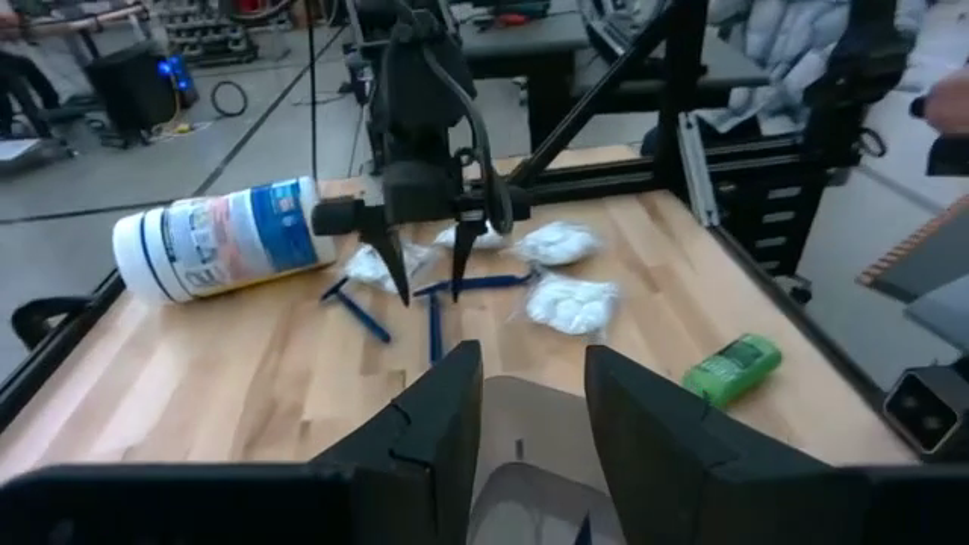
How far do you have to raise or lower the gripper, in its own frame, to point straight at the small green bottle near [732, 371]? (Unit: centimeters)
The gripper should go 14.4 centimeters down.

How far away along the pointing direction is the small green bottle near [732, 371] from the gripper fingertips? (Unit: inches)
9.3 inches forward.

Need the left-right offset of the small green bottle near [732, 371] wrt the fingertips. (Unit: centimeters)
Close to 17.8 centimeters to the right.

